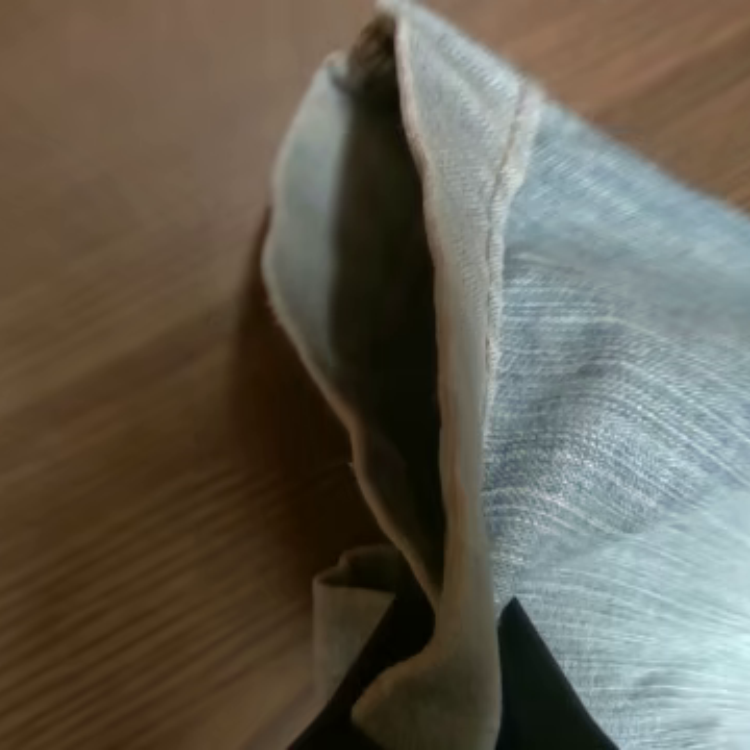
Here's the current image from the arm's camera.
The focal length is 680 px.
The gap from the gripper tips to the denim seen at column 703, row 444 is around 13 centimetres.
